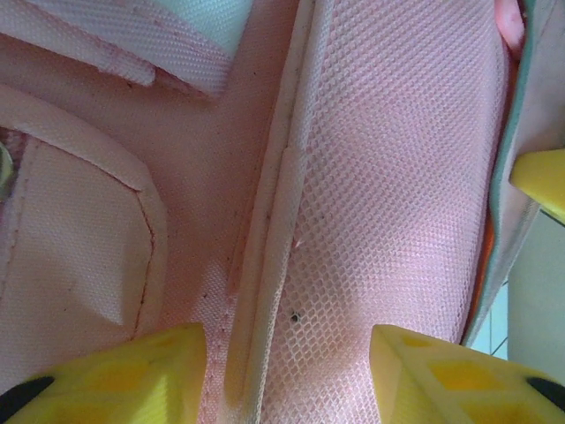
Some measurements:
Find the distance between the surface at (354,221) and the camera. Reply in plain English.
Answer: The range from the camera to the surface at (354,221) is 11 cm.
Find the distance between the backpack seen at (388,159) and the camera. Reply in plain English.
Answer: The range from the camera to the backpack seen at (388,159) is 11 cm.
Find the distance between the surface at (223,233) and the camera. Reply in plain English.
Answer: The range from the camera to the surface at (223,233) is 11 cm.
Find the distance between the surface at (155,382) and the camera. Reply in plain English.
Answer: The range from the camera to the surface at (155,382) is 7 cm.
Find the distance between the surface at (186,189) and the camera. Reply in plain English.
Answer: The range from the camera to the surface at (186,189) is 11 cm.
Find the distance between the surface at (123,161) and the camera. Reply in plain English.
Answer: The range from the camera to the surface at (123,161) is 10 cm.
